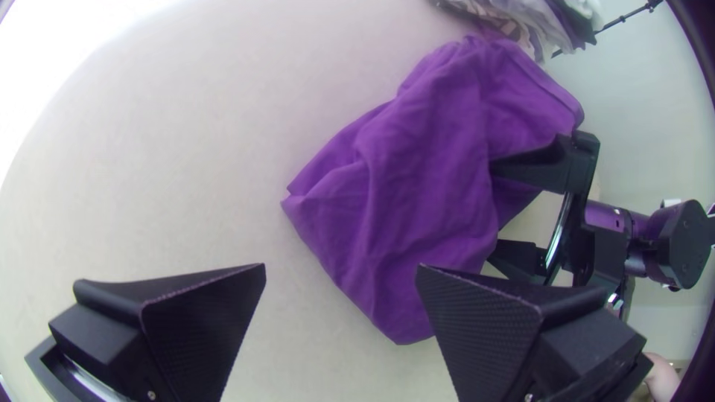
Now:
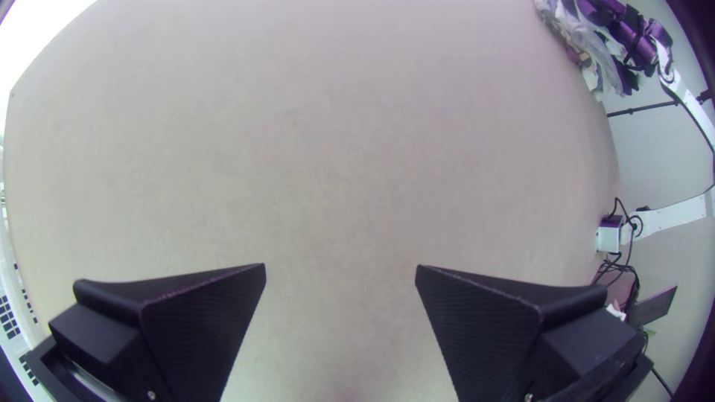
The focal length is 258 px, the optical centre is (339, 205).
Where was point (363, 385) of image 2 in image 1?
out of view
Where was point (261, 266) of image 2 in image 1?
on the gripper
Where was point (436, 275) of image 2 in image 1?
on the gripper
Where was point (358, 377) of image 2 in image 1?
out of view
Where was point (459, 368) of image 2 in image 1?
on the gripper
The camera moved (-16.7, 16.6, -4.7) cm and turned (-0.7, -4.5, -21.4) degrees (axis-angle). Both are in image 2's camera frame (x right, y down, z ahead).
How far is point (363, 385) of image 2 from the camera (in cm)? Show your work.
In image 1: out of view, so can't triangulate
Estimated depth ≈ 20.9 cm
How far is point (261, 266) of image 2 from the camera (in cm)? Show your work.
In image 1: it moves with the camera, so can't triangulate
Estimated depth ≈ 10.5 cm
